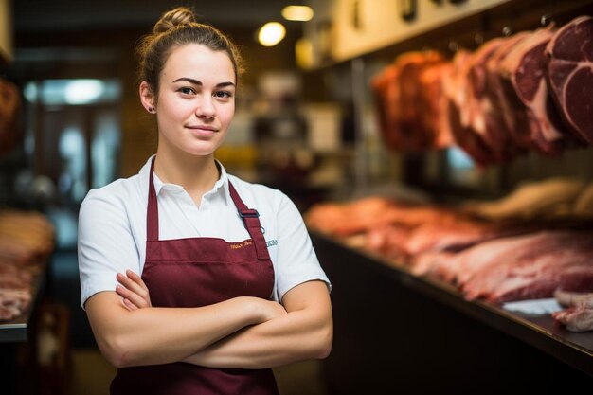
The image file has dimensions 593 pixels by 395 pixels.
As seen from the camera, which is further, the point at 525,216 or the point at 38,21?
the point at 38,21

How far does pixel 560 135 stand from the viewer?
2.79m

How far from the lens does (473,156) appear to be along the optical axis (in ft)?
12.3

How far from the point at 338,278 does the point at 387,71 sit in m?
1.25

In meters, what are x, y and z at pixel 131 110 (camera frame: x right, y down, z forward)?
(-2.06, -1.08, 10.39)

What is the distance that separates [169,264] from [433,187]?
476cm

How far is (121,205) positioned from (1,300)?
950 mm

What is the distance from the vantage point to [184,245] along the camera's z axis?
6.09 ft

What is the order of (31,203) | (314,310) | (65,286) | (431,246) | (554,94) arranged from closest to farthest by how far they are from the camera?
(314,310)
(554,94)
(431,246)
(65,286)
(31,203)

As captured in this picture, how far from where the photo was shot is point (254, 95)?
376 inches

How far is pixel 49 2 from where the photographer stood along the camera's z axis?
7.16 metres

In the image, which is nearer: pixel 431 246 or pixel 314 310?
pixel 314 310

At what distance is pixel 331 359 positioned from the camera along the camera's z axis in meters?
4.73

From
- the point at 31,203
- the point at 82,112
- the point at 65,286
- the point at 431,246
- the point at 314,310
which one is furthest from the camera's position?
the point at 82,112

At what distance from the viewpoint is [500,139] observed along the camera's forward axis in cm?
331

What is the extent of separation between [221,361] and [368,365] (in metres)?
2.69

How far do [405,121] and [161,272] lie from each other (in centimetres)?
306

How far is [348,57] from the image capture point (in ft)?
17.2

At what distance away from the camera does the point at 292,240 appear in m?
1.99

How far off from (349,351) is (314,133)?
479cm

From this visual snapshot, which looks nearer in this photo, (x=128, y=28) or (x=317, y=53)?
(x=317, y=53)

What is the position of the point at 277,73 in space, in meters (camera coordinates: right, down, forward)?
(-0.25, -1.60, 10.78)

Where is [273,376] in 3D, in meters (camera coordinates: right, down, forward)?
(-0.06, 0.43, 1.99)
